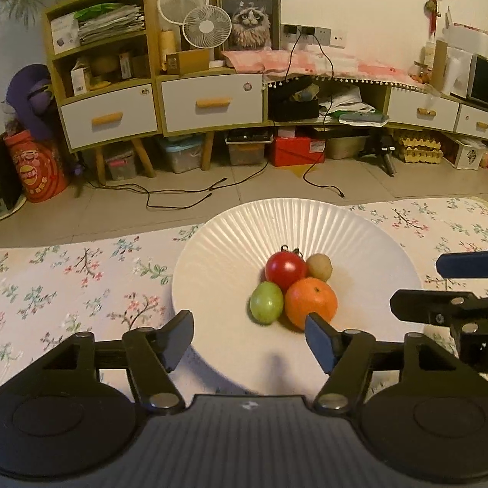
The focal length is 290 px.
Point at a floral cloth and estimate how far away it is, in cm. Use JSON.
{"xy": [107, 287], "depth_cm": 26.1}
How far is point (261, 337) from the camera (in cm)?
21.0
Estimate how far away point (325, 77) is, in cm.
88.9
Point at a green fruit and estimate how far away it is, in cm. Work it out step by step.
Position in the image: (267, 298)
Edge pixels: (266, 281), (266, 324)
Size in the image = 324 − 281 = 43 px
Actual size ≈ 3.4 cm
Distance from the camera = focal length × actual size ÷ size in the image = 290 × 3.4 ÷ 43 = 22.9 cm
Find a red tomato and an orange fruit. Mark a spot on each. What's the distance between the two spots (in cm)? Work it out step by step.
Red tomato: at (286, 267), depth ≈ 23.7 cm
Orange fruit: at (310, 294), depth ≈ 21.0 cm
Offset in the image plane ≈ 2.4 cm
Depth offset = 23.7 − 21.0 = 2.7 cm
Distance = √(offset in the image plane² + depth offset²) = √(2.4² + 2.7²) = 3.6 cm
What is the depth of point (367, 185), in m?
1.031
